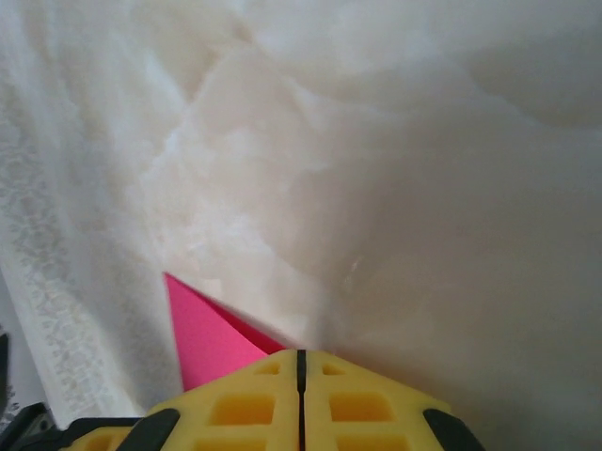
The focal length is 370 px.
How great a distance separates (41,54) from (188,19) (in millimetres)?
128

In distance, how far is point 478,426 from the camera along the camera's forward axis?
2.82 inches

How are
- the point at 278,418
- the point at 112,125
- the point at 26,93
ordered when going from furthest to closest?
the point at 26,93, the point at 112,125, the point at 278,418

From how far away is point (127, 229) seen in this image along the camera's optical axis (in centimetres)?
16.4

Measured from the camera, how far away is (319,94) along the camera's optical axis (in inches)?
2.94

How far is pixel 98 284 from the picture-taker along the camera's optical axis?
0.221 metres

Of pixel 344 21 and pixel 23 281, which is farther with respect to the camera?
pixel 23 281

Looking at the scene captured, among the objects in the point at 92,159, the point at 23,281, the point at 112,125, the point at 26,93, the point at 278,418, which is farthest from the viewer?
the point at 23,281

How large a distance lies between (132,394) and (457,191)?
25.3 cm

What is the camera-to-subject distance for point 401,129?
0.065m

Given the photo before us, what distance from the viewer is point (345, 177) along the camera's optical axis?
3.00 inches

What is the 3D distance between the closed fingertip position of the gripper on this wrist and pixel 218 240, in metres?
0.047

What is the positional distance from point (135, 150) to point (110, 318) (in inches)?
5.18

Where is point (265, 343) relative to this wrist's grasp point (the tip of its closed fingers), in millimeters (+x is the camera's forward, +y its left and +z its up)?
(19, 11, 1)

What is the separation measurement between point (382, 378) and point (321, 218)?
36mm

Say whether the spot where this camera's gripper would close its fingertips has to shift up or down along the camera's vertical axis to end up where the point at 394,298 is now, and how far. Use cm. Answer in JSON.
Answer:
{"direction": "up", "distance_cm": 2.1}

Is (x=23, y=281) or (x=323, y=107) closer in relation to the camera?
(x=323, y=107)

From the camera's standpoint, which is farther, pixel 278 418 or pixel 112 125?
pixel 112 125

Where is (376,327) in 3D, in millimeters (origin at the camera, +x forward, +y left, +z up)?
(82, -17, -22)

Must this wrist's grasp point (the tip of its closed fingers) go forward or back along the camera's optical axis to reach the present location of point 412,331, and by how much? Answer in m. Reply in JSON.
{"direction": "back", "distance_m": 0.017}

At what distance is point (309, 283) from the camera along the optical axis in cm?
9.3

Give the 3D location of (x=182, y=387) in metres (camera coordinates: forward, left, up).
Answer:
(0.173, 0.056, -0.074)

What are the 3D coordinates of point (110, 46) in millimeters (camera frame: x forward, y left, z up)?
(128, 66, 64)

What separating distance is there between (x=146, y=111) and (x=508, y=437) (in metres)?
0.132

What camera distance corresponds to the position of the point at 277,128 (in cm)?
8.5

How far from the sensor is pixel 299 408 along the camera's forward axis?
0.064 meters

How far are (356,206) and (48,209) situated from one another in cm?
25.6
